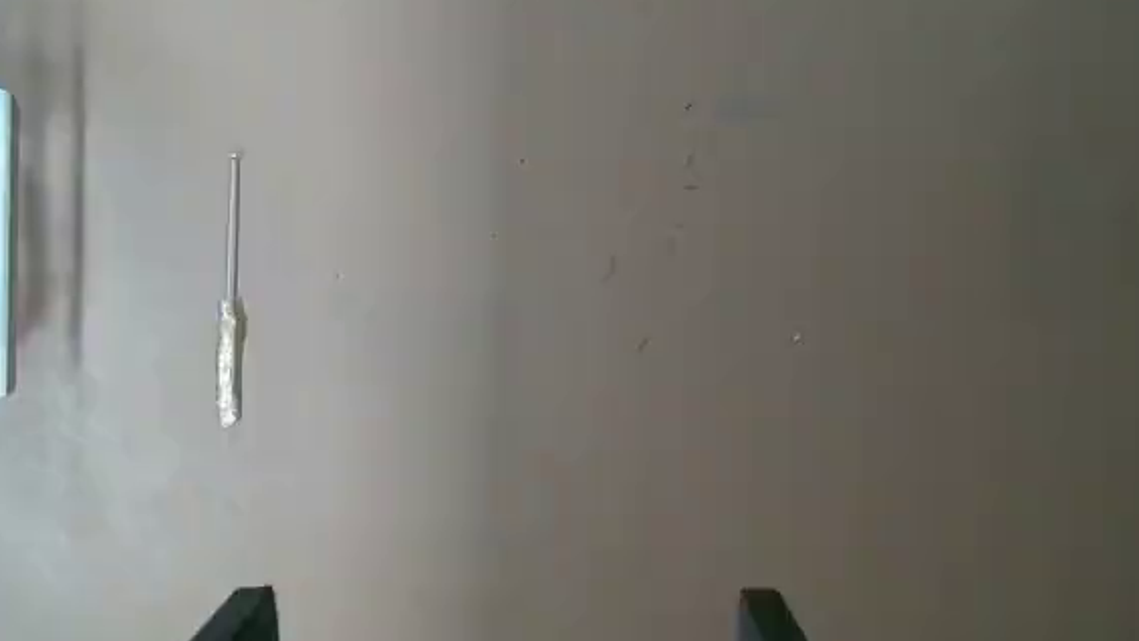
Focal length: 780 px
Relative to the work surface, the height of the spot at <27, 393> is 0.0 in.
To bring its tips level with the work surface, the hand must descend 16.1 in.
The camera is 22.0 in above the work surface.
